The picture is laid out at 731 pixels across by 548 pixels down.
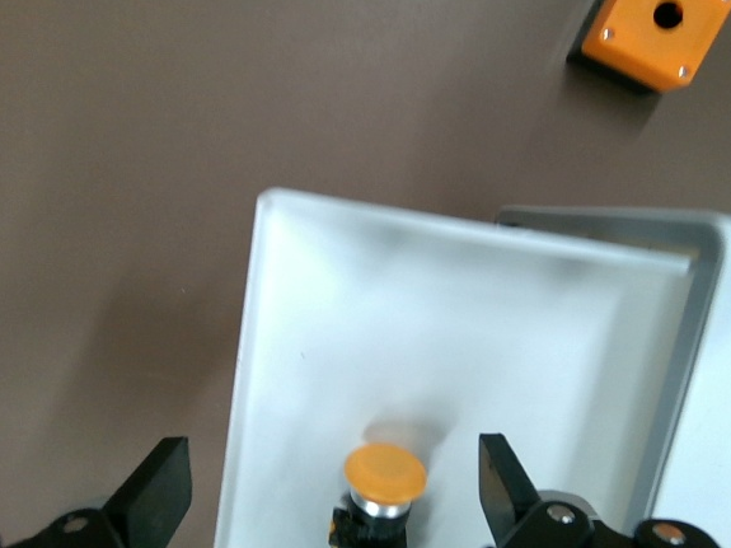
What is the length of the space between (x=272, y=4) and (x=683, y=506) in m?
0.441

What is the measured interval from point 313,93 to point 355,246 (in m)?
0.247

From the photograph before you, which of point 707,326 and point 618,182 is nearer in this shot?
point 707,326

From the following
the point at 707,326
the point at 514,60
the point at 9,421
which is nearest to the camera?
the point at 707,326

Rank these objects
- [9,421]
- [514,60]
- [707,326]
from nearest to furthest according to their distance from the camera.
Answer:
[707,326]
[514,60]
[9,421]

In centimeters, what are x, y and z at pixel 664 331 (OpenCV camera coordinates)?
(13.8, 2.6, 22.5)

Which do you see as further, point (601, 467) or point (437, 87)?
point (437, 87)

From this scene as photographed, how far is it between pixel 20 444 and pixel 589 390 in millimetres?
527

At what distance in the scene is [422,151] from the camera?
1.416 feet

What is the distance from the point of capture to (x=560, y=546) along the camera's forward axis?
9.4 cm

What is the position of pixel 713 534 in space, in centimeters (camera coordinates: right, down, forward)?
(15.3, 11.5, 21.6)

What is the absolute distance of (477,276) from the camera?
228 mm

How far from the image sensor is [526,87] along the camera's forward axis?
1.374ft

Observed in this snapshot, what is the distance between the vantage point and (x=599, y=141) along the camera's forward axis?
1.397 ft

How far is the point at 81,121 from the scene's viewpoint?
430 millimetres

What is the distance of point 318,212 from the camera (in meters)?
0.224

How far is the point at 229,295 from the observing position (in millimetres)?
457

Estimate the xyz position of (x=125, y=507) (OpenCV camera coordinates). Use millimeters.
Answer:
(-56, 54, 115)

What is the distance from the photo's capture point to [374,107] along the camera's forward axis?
42.5cm

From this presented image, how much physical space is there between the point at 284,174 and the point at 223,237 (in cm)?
8.0

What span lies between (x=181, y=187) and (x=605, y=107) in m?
0.380

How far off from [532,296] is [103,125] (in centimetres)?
39.5

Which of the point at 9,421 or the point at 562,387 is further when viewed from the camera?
the point at 9,421
